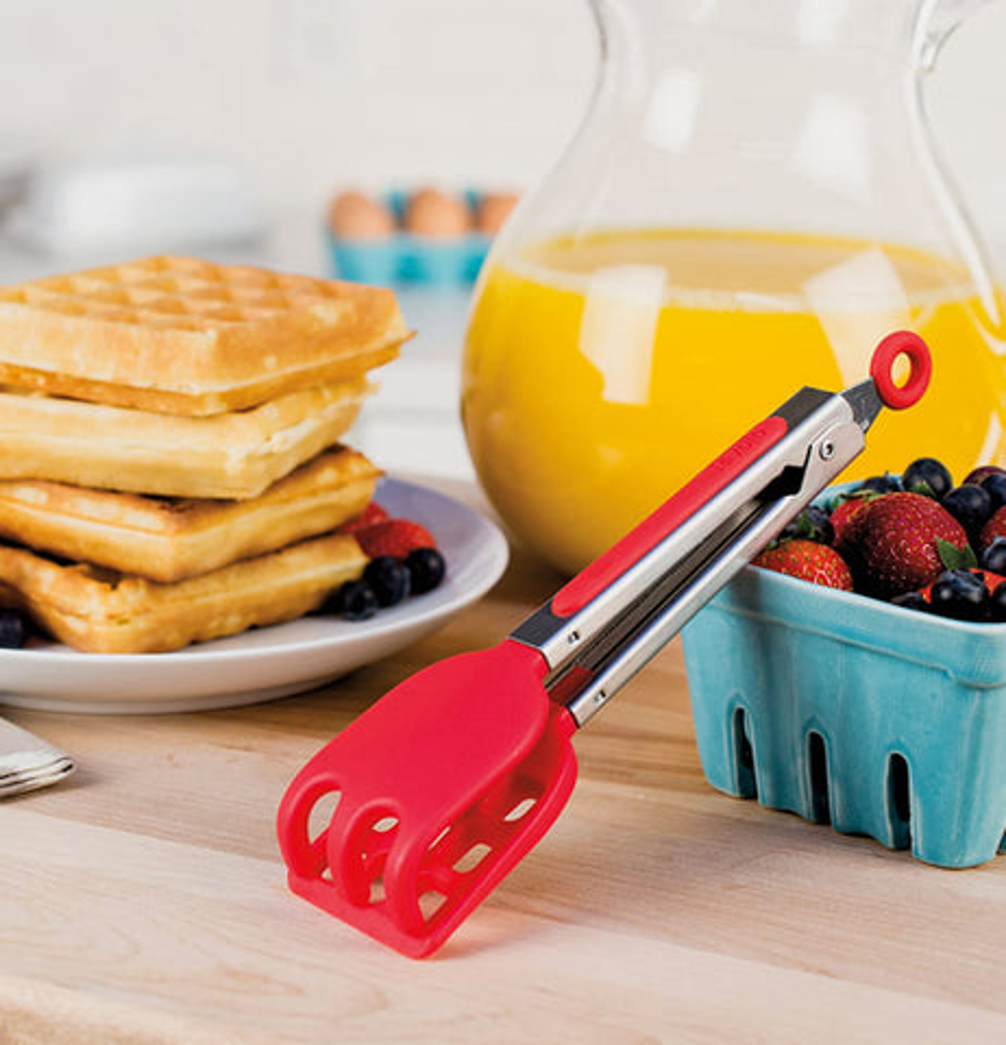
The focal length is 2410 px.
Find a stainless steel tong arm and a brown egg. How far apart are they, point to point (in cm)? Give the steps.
Stainless steel tong arm: pixel (693, 558), depth ~ 59.5 cm
Brown egg: pixel (436, 214), depth ~ 171.2 cm
Gap across the image ~ 24.6 cm
Depth gap = 171.2 - 59.5 = 111.7 cm
Total distance = sqrt(gap across the image**2 + depth gap**2) = sqrt(24.6**2 + 111.7**2) = 114.4 cm
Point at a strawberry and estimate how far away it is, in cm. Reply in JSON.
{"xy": [904, 545], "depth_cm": 60.1}
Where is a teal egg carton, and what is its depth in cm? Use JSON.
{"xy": [410, 253], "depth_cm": 172.1}
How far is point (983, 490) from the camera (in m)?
0.635
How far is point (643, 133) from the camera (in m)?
0.752
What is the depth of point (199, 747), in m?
0.661
